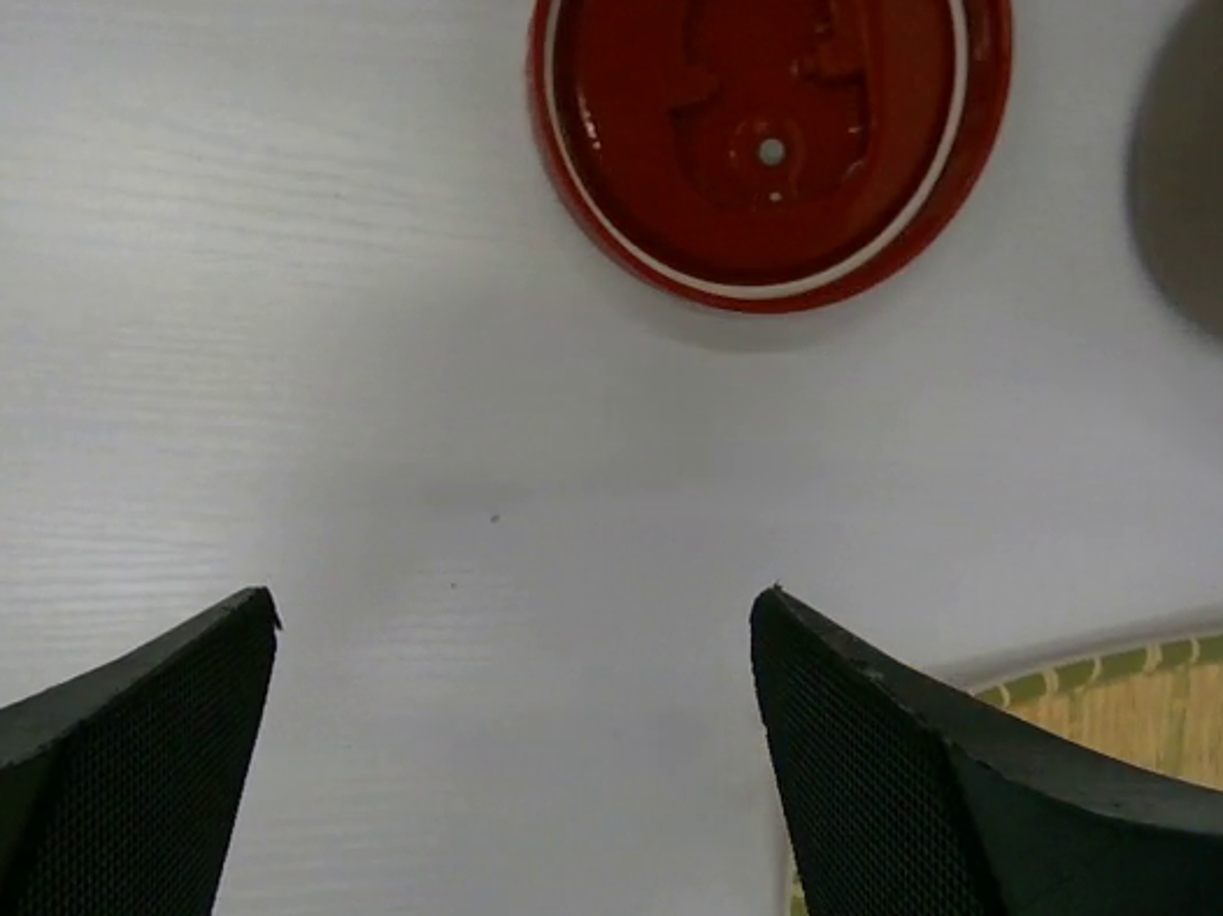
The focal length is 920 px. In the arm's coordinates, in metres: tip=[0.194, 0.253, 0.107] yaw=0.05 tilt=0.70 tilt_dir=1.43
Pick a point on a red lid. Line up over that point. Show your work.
Red lid: pixel (768, 96)
Going straight down, the gripper lands at: (453, 497)
Gap right in the image ≈ 0.076 m
Gap up in the image ≈ 0.100 m
Image right, in the arm's axes = (cos(yaw), sin(yaw)) = (cos(0.05), sin(0.05)) = (0.999, 0.050)
Image up, in the arm's axes = (-sin(yaw), cos(yaw)) = (-0.050, 0.999)
Move = gap right × image right + gap up × image up = 0.076 × (0.999, 0.050) + 0.100 × (-0.050, 0.999) = (0.071, 0.104) m
New position = tip + move = (0.194, 0.253) + (0.071, 0.104) = (0.265, 0.357) m
Length of the move = √(0.071² + 0.104²) = 0.126 m
Lined up before the move (within 0.02 m)? 0.126 ≥ 0.02, so no
